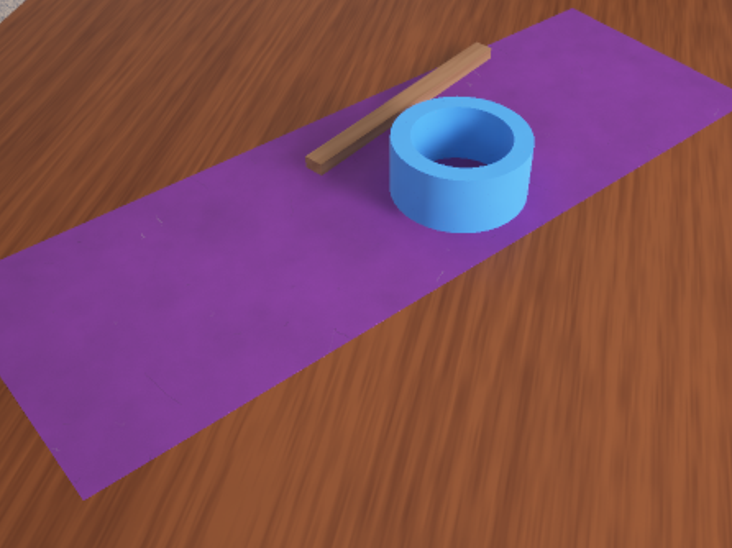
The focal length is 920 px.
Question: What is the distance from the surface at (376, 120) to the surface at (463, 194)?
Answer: 14.2 cm

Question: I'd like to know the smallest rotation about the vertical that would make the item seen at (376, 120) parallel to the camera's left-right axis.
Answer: 50 deg

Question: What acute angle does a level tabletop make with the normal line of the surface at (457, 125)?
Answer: 0 deg

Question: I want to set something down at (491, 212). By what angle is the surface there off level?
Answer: 90 deg

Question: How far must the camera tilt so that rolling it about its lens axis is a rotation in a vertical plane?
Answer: 44 deg

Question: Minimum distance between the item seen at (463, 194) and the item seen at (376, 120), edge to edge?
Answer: 3.7 cm

